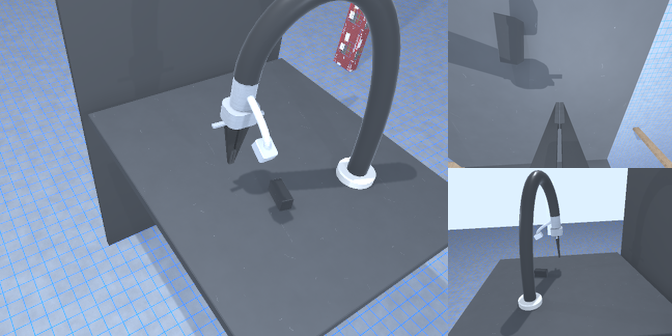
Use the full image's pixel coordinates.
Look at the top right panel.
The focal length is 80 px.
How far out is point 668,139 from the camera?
1.43 meters

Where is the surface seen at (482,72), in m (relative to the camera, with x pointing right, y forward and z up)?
(-0.166, 0.178, 0.026)

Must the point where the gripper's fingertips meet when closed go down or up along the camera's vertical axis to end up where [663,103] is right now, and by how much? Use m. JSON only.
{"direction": "down", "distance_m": 0.207}

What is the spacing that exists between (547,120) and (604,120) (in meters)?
0.17

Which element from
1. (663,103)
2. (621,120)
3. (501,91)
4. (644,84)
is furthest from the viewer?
(663,103)

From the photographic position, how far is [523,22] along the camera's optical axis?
5.38 inches

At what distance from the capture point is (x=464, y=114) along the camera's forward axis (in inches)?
9.15

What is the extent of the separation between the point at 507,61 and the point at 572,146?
147mm

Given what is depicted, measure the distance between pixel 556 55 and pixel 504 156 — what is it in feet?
1.48

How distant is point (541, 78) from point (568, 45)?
91mm

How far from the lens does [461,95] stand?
0.668ft

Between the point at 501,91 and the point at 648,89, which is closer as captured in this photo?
the point at 501,91

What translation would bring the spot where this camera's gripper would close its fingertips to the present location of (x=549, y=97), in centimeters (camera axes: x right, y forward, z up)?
(-2.6, 7.2, 0.0)

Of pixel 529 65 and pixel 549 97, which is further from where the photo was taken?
pixel 549 97

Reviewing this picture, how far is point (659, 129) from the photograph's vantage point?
4.270ft

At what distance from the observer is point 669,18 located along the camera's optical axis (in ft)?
2.16

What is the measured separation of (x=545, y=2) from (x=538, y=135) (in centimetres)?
34.2

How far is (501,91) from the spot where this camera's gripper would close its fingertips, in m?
0.15

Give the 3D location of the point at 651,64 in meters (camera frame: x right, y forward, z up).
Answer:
(0.900, 0.822, 0.195)

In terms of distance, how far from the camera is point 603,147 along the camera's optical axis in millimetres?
323

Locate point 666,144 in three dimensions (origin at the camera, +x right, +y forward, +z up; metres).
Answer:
(1.906, 1.494, -1.083)

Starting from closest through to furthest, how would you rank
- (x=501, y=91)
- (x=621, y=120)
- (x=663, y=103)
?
(x=501, y=91) → (x=621, y=120) → (x=663, y=103)

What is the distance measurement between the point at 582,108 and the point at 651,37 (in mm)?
201

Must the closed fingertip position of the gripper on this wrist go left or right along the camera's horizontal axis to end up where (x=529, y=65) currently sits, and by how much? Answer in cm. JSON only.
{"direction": "left", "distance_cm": 6.3}

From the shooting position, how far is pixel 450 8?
13.1 cm

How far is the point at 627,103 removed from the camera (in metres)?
0.23

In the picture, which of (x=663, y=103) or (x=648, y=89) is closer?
(x=648, y=89)
